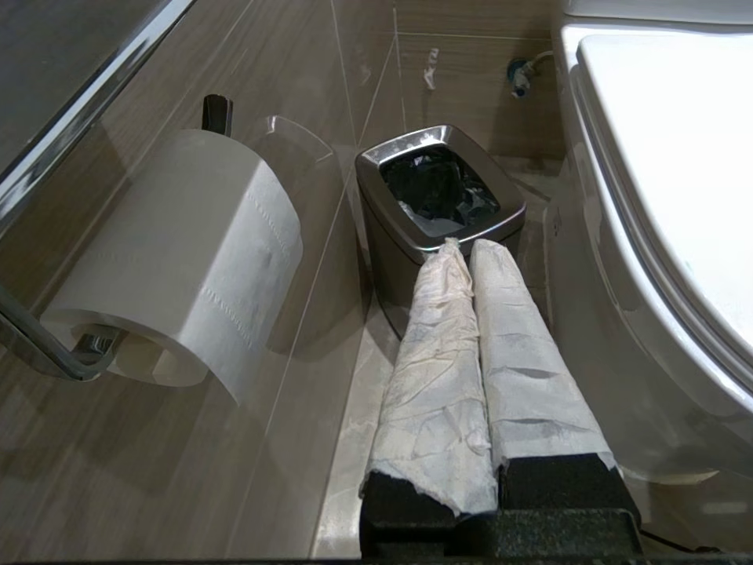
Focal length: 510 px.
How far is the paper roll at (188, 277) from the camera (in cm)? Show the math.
Real span ≈ 10.9 cm
Opposite edges: (130, 378), (258, 156)
Apparent span = √((258 - 130)² + (378 - 156)²) = 256 px
Depth = focal length · real span / apparent span = 510 · 10.9 / 256 = 21.7 cm
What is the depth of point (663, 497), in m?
0.695
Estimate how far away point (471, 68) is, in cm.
99.1
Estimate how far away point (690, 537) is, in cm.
65.8
